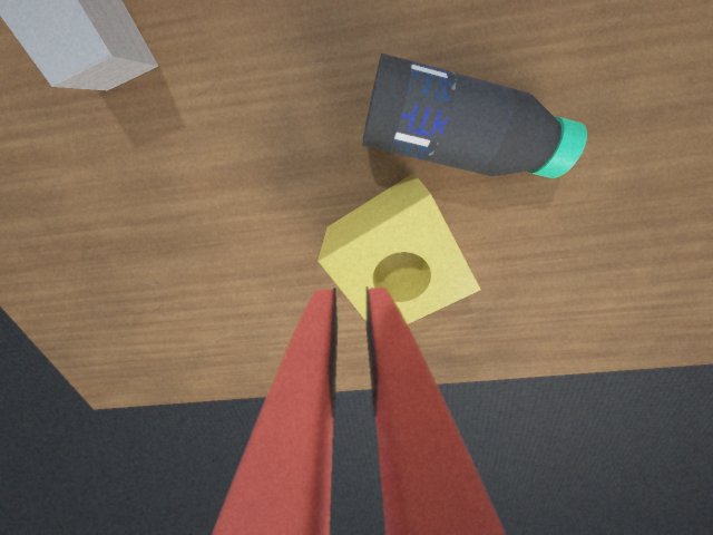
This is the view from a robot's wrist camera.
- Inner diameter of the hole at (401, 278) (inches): 1.3
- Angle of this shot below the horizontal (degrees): 61
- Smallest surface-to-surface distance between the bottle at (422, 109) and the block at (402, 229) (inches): 0.4
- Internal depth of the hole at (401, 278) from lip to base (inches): 0.8
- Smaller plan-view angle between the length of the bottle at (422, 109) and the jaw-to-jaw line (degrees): 13
